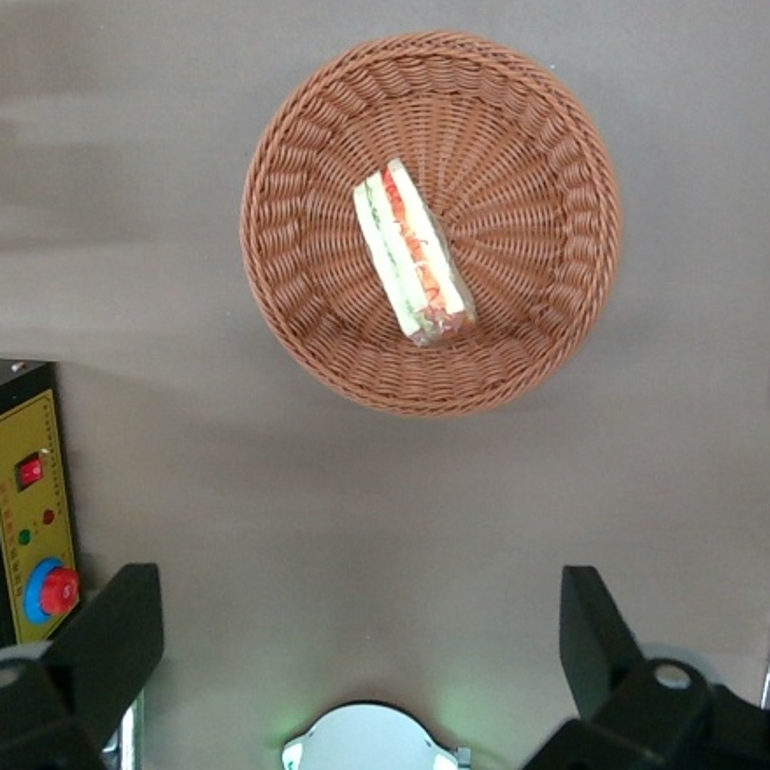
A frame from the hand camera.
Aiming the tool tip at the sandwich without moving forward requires 1.1 cm to the right and 7.0 cm up.
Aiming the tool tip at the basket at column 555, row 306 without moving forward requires 12.8 cm to the right and 2.9 cm up.
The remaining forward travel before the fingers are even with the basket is 40.5 cm.
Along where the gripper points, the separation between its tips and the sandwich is 33.7 cm.
